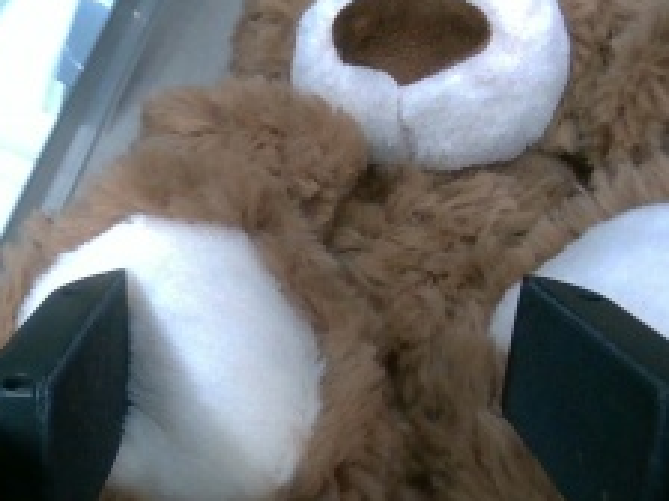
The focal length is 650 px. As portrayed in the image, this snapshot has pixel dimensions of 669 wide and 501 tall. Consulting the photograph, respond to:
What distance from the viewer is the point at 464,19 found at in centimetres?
14.6

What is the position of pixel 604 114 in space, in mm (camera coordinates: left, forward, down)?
(-57, 149, -29)

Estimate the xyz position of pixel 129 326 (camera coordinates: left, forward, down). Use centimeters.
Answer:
(3.6, 11.0, 1.3)

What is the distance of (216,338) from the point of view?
114 millimetres

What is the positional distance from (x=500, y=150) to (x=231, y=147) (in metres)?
0.060

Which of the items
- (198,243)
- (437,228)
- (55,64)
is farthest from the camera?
(55,64)

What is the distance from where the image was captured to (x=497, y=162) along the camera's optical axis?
15.4 cm

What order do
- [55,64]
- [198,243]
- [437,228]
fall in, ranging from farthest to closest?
[55,64] → [437,228] → [198,243]

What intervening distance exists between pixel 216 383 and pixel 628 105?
10.4 cm

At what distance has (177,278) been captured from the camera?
0.379 ft

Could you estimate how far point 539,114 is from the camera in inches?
5.87

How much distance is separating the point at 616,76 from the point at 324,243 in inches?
2.84

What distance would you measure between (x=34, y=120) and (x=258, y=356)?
0.214 m

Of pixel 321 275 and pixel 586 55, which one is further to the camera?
pixel 586 55

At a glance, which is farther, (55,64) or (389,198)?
(55,64)

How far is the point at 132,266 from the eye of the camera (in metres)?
0.116

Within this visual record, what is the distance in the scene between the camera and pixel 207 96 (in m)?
0.137

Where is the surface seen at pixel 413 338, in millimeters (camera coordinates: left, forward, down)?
(-16, 135, 18)

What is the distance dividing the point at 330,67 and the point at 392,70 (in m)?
0.014

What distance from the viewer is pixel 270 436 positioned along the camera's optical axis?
11.2cm

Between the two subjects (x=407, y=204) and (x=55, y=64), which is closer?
(x=407, y=204)

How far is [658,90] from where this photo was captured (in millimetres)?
145

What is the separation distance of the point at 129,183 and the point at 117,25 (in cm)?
5.6
